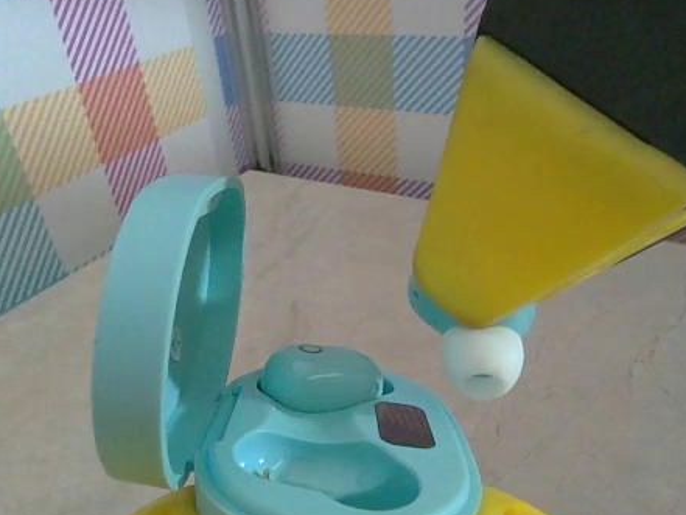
Between the charging case at (336, 511) and the seated earbud at (313, 378), the one that lies farther from the camera is the seated earbud.
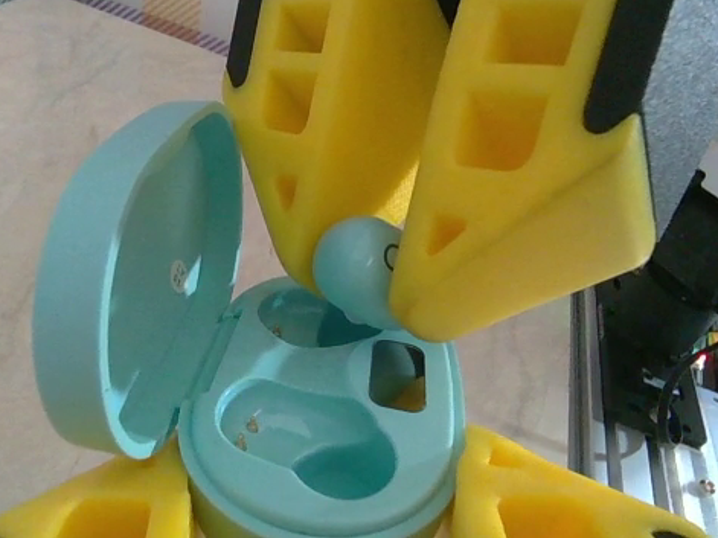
Between the charging case at (298, 433) and point (180, 9), the one that lies farther from the camera is point (180, 9).
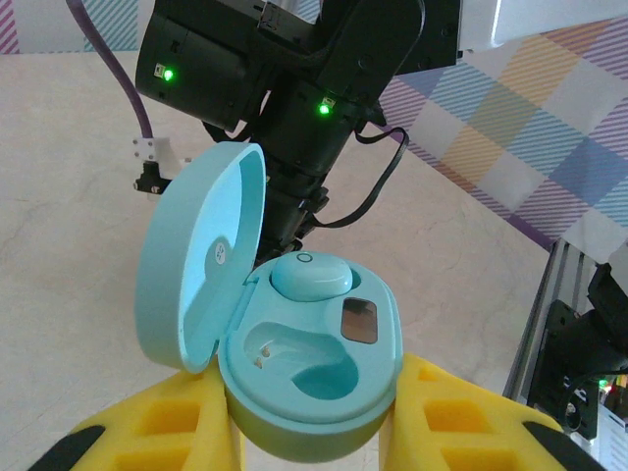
Between point (106, 340) and point (355, 352), the one that lies farther from the camera is point (106, 340).
